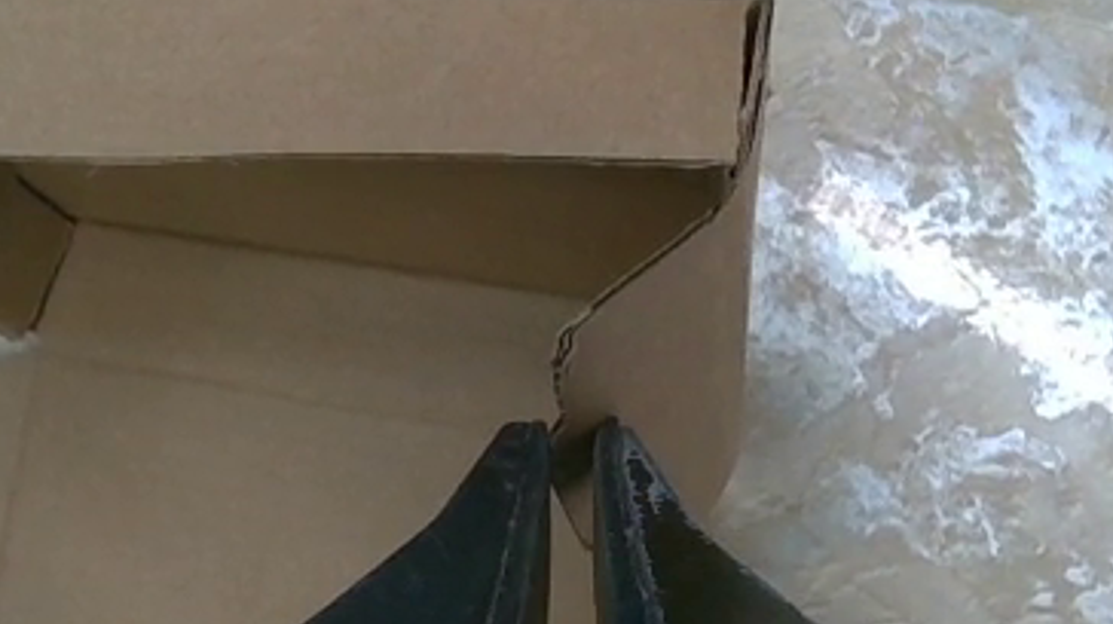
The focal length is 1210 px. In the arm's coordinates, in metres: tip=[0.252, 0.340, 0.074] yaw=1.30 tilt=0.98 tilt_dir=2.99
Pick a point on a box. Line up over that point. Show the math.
Box: at (295, 234)
Spot straight below the gripper: (631, 442)
Error right in the picture: about -0.057 m
Error up in the picture: about 0.036 m
Picture right, in the arm's axes = (cos(yaw), sin(yaw)) = (cos(1.30), sin(1.30)) = (0.267, 0.964)
Picture up, in the arm's axes = (-sin(yaw), cos(yaw)) = (-0.964, 0.267)
Move = error right * picture right + error up * picture up = -0.057 * (0.267, 0.964) + 0.036 * (-0.964, 0.267) = (-0.050, -0.045) m
Target = tip + move = (0.252, 0.340) + (-0.050, -0.045) = (0.202, 0.295) m
Length of the move = sqrt((-0.050)^2 + (-0.045)^2) = 0.067 m
Already lined up (within 0.02 m)? 0.067 >= 0.02, so no
